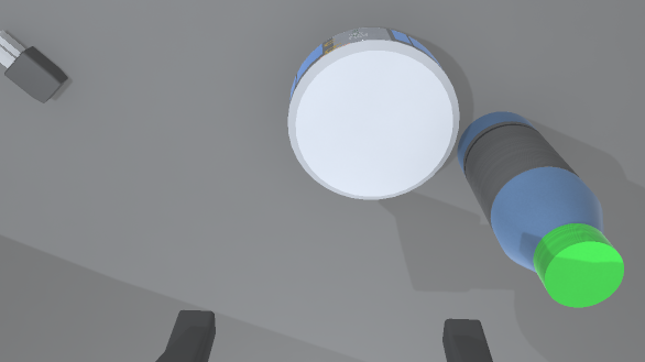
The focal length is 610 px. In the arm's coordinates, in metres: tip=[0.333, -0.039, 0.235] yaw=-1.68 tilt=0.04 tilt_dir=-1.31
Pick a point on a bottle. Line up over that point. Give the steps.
Bottle: at (539, 209)
Where the gripper would land: (322, 125)
Offset right in the picture ≈ 0.088 m
Offset up in the picture ≈ -0.012 m
Picture right, in the arm's axes = (cos(yaw), sin(yaw)) = (cos(-1.68), sin(-1.68)) = (-0.109, -0.994)
Picture up, in the arm's axes = (-sin(yaw), cos(yaw)) = (0.994, -0.109)
Move = offset right · picture right + offset up · picture up = 0.088 · (-0.109, -0.994) + (-0.012) · (0.994, -0.109) = (-0.022, -0.086) m
Target = tip + move = (0.333, -0.039) + (-0.022, -0.086) = (0.311, -0.125) m
Length of the move = √((-0.022)² + (-0.086)²) = 0.089 m
Lined up before moving (within 0.02 m)? 0.089 ≥ 0.02, so no
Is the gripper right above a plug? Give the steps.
Plug: at (27, 67)
Where the gripper would land: (322, 125)
Offset right in the picture ≈ -0.150 m
Offset up in the picture ≈ 0.021 m
Picture right, in the arm's axes = (cos(yaw), sin(yaw)) = (cos(-1.68), sin(-1.68)) = (-0.109, -0.994)
Picture up, in the arm's axes = (-sin(yaw), cos(yaw)) = (0.994, -0.109)
Move = offset right · picture right + offset up · picture up = -0.150 · (-0.109, -0.994) + 0.021 · (0.994, -0.109) = (0.037, 0.147) m
Target = tip + move = (0.333, -0.039) + (0.037, 0.147) = (0.370, 0.108) m
Length of the move = √(0.037² + 0.147²) = 0.152 m
Lined up (within 0.02 m)? 0.152 ≥ 0.02, so no
